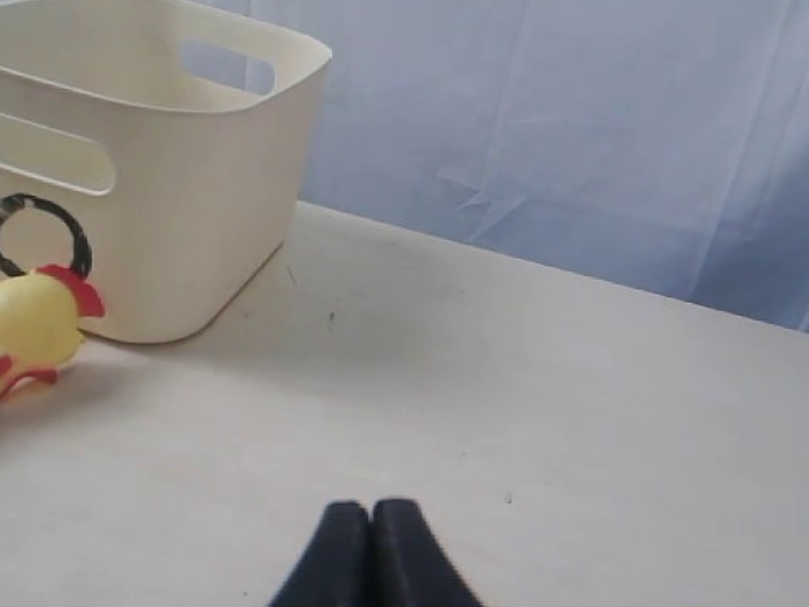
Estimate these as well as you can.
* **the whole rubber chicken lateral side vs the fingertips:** left
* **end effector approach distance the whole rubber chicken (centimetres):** 25.7
